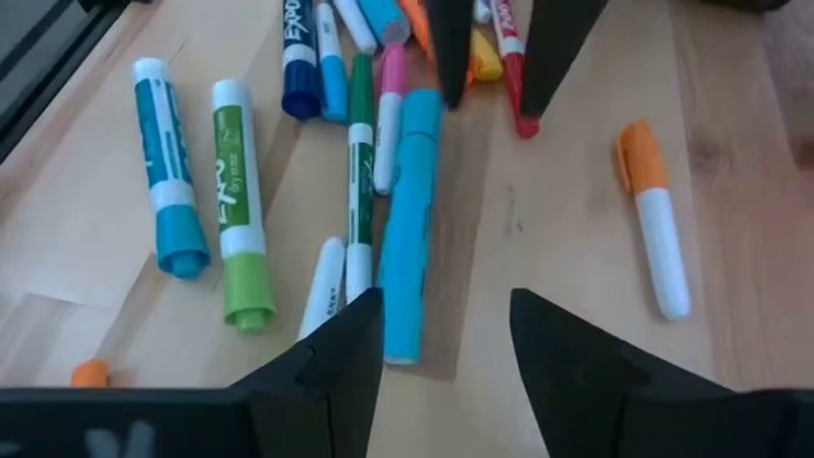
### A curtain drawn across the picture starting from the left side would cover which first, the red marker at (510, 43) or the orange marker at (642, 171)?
The red marker.

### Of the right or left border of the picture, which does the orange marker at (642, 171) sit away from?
Left.

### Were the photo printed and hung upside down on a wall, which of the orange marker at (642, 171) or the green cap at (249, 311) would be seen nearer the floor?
The orange marker.

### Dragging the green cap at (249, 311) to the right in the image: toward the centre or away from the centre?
Toward the centre.

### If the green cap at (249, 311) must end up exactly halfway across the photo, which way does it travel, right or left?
Right.

